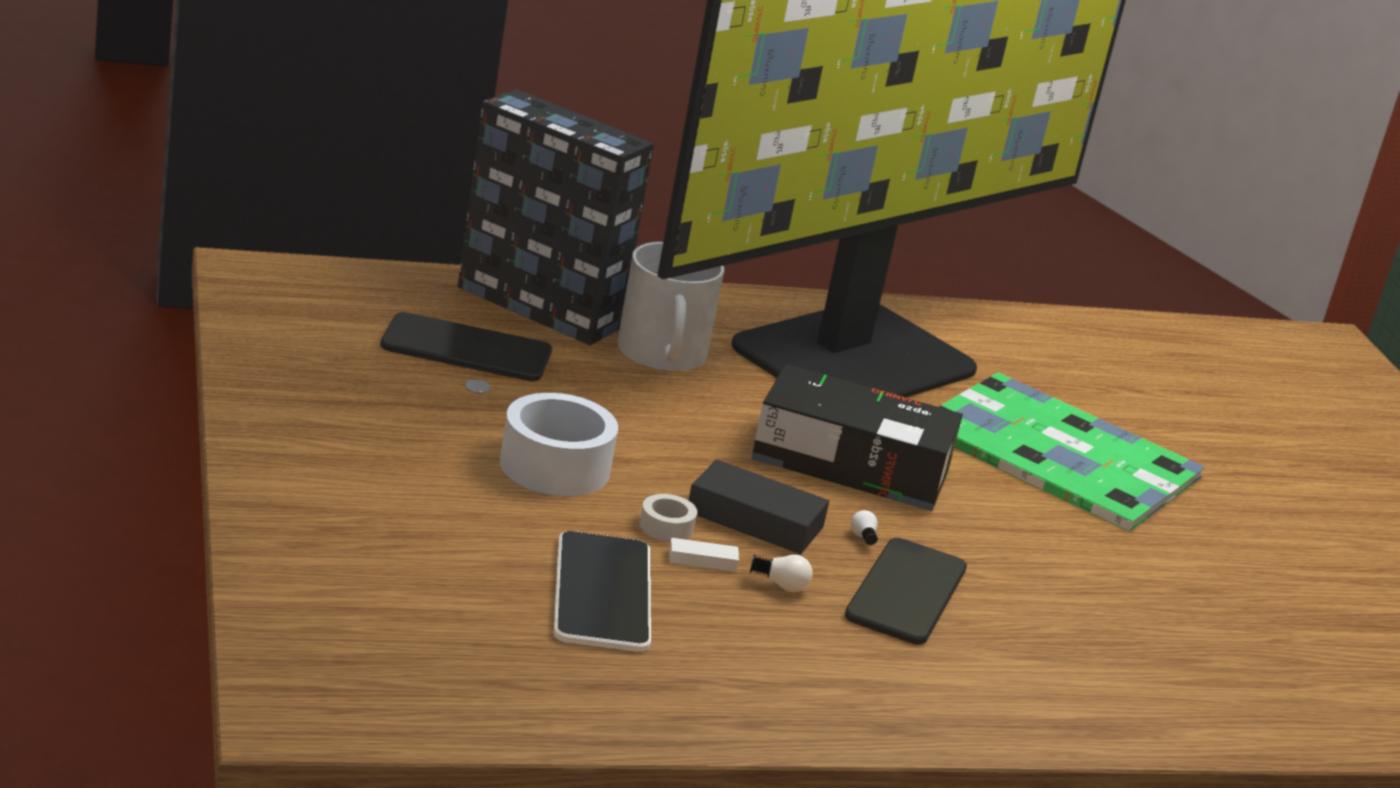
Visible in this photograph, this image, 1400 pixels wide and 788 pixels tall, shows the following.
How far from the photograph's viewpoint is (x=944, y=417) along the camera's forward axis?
2.140m

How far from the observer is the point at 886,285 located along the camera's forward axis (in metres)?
4.594

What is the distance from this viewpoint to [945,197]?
2.332 metres

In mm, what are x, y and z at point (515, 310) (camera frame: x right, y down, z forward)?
(-184, -83, 2317)

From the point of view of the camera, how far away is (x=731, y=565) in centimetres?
195.4

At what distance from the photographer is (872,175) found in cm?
223.2

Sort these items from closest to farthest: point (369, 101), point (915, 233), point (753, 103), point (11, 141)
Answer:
1. point (753, 103)
2. point (369, 101)
3. point (11, 141)
4. point (915, 233)

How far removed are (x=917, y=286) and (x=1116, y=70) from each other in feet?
2.796

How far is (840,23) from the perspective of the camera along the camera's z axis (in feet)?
6.876

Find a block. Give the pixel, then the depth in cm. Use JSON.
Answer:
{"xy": [703, 554], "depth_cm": 195.0}

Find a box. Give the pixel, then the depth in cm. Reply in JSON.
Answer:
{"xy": [553, 215], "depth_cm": 225.4}

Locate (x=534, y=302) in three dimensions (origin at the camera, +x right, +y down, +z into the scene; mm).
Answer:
(-164, -91, 2301)

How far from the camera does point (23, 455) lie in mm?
3485

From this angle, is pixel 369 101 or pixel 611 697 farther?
pixel 369 101

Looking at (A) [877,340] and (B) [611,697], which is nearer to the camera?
(B) [611,697]

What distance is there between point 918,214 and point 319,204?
1853 mm

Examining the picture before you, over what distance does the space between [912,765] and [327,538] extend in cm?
51.2

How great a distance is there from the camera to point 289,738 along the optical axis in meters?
1.653

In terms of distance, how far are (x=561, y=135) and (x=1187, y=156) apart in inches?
118.38
